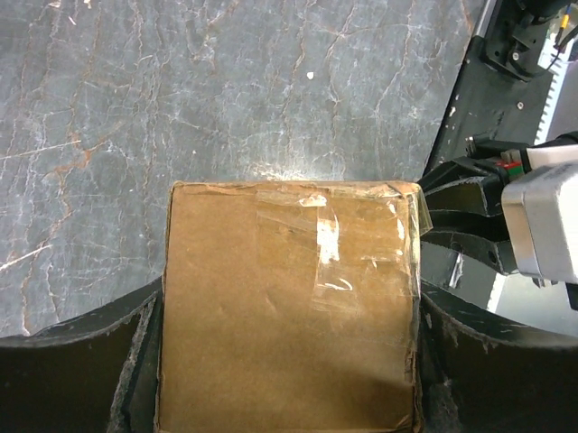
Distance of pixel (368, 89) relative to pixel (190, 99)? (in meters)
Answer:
0.178m
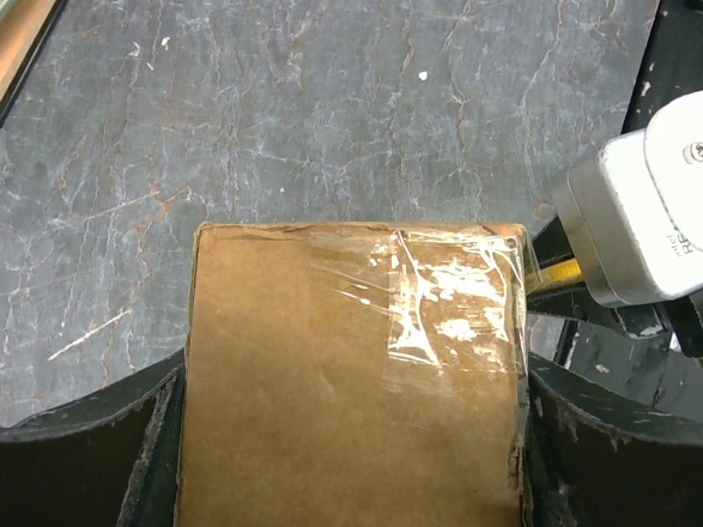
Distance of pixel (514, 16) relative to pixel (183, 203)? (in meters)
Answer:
0.287m
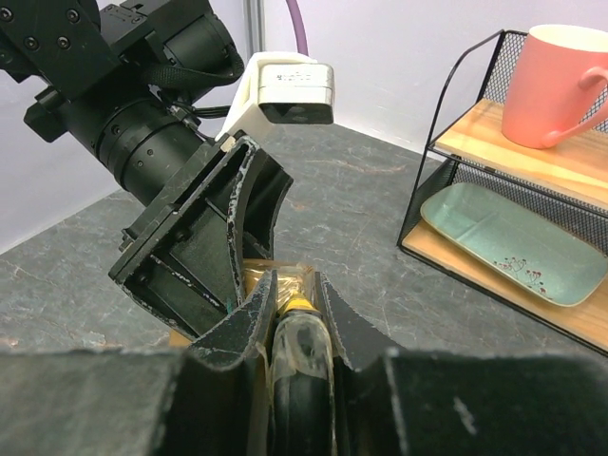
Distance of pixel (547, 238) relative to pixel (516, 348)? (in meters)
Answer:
0.167m
